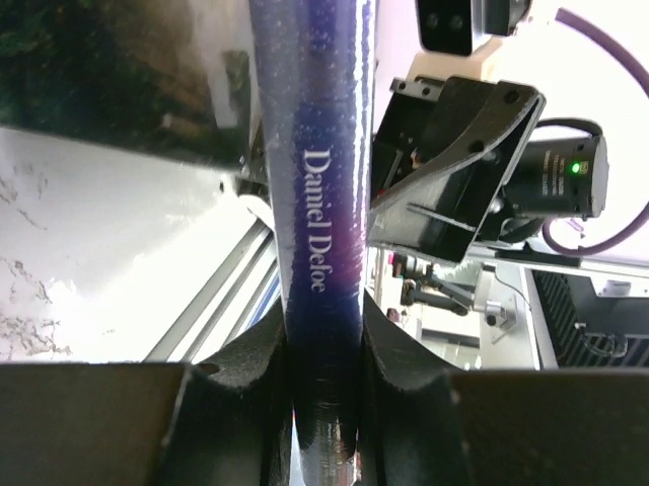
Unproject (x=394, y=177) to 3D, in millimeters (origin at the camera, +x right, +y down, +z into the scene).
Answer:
(43, -44, 263)

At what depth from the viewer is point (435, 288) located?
1.46 m

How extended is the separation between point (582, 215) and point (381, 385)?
253 millimetres

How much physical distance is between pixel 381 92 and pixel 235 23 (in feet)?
1.75

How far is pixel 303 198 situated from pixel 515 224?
1.032ft

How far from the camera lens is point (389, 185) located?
26.5 cm

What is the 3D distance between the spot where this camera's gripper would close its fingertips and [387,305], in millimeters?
1417

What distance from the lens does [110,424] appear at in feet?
0.10

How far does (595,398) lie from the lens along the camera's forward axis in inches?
1.27

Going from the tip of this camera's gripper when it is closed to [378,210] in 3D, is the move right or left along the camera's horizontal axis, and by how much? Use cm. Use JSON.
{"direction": "right", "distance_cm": 2.3}

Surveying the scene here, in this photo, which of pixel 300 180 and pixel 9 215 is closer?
pixel 300 180

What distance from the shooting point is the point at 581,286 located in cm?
89.5

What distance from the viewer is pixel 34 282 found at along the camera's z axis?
122mm

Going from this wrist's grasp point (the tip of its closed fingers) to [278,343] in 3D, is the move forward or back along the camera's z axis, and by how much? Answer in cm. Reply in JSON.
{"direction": "back", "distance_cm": 5.6}

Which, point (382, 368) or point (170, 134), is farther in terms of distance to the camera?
point (170, 134)

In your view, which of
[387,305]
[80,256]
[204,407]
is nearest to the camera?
[204,407]

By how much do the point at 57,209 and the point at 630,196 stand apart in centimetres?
83.0

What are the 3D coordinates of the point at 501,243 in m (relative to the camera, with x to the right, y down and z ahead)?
(0.155, -0.001, 0.359)

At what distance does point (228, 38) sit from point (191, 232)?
0.313 feet

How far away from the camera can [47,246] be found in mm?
124

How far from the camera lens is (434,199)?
0.20 meters

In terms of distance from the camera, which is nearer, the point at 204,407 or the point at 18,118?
the point at 204,407

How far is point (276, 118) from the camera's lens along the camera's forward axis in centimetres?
6.2

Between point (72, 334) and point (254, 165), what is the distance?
134mm

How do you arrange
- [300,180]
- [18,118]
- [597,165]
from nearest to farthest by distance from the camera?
[300,180] → [18,118] → [597,165]

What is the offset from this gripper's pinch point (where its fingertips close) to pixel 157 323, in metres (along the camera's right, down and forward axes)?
(-0.080, 0.019, 0.038)

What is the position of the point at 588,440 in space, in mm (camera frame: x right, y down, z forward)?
(20, 15, 30)
